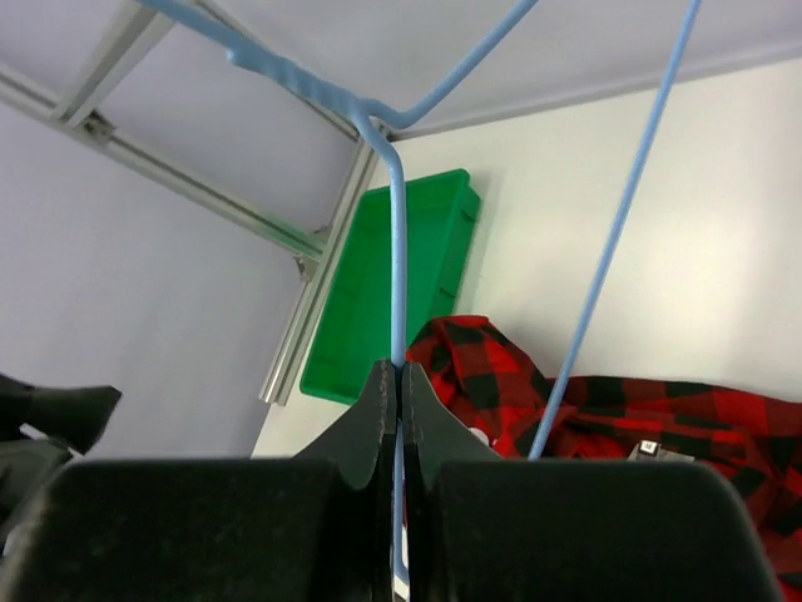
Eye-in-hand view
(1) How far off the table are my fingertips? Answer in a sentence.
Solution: The drop is 16.3 inches.
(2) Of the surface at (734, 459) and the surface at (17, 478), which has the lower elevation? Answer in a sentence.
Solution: It's the surface at (734, 459).
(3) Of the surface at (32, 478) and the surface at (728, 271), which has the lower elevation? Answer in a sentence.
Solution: It's the surface at (728, 271).
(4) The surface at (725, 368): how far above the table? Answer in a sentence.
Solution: Its height is 0.0 inches.
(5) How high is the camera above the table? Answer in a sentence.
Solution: The camera is at 20.4 inches.
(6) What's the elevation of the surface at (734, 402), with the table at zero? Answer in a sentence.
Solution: It's 1.0 inches up.
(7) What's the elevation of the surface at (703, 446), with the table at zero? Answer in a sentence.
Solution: Its height is 1.7 inches.
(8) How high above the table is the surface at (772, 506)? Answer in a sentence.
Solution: It's 1.0 inches up.
